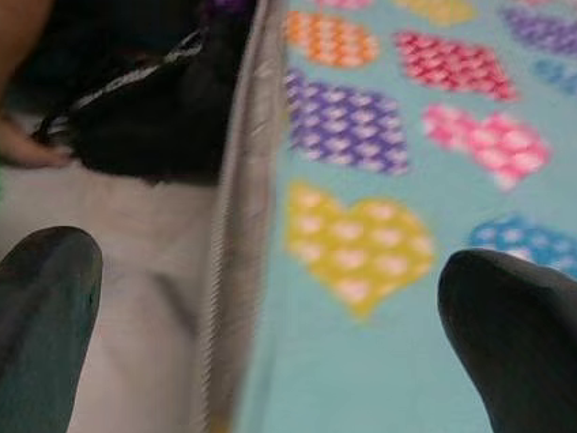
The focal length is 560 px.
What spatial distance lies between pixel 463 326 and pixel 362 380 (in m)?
0.233

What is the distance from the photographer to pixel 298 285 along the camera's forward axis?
362 millimetres

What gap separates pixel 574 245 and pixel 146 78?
2.342ft

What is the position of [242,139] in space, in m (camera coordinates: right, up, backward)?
(-0.046, 0.076, -0.551)

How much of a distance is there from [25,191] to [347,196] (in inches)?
27.21

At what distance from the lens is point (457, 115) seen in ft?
1.955

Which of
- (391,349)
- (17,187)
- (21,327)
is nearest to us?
(21,327)

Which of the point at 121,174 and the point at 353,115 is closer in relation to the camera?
the point at 353,115

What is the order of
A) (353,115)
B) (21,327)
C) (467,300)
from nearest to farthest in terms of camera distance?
(21,327), (467,300), (353,115)

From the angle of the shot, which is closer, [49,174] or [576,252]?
[576,252]

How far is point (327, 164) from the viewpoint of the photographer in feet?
1.566

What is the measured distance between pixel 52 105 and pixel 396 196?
821 mm

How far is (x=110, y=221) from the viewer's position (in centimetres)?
91.9

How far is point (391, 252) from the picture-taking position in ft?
1.340

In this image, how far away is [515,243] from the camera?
45.1cm

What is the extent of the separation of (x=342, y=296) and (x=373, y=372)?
0.057 metres

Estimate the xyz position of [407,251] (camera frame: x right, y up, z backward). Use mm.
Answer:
(86, -26, -414)

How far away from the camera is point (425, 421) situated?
0.307 meters

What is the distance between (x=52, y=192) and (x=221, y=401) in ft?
2.433

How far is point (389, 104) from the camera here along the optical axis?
1.915ft

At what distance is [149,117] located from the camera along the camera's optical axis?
0.948 m

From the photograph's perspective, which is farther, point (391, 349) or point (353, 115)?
point (353, 115)

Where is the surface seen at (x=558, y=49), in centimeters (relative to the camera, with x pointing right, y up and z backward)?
(37.0, 22.9, -80.2)
